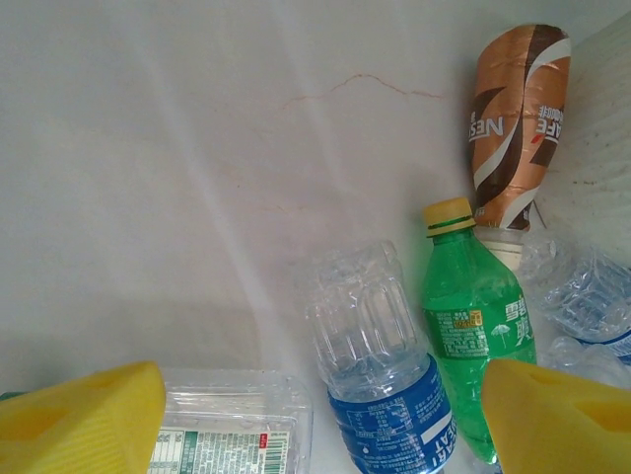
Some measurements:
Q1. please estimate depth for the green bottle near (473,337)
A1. It's 8.8 in away.

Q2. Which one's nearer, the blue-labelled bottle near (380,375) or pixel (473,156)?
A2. It's the blue-labelled bottle near (380,375).

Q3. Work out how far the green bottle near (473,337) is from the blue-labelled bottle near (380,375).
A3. About 2.6 in, straight-line.

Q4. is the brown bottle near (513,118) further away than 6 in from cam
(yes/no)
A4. Yes

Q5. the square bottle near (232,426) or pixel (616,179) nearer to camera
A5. Closer: the square bottle near (232,426)

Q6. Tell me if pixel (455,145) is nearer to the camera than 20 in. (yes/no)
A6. Yes

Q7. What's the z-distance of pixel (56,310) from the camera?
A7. It's about 7.7 in away.

